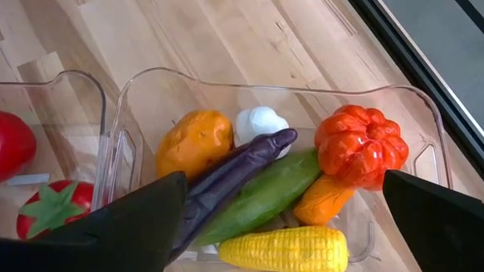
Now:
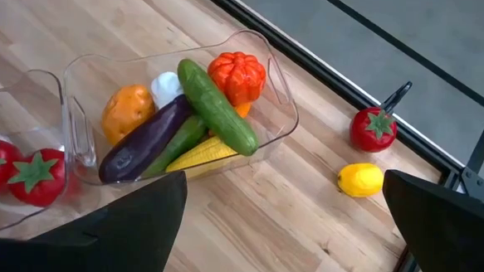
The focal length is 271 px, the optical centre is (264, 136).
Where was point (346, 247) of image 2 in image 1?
out of view
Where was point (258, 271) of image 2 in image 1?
out of view
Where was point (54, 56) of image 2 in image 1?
[126, 30]
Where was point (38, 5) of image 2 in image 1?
out of view
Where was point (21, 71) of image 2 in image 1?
[84, 42]
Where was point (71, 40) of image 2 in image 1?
[152, 12]
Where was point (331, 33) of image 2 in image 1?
[441, 43]
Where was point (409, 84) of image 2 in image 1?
out of view
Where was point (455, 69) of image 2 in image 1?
out of view
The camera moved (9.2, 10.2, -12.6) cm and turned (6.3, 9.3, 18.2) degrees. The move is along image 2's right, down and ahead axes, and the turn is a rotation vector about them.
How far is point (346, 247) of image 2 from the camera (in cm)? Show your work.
In image 1: out of view, so can't triangulate
Depth ~ 38.2 cm
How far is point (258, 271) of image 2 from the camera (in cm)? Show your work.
In image 1: out of view, so can't triangulate
Depth ~ 35.4 cm
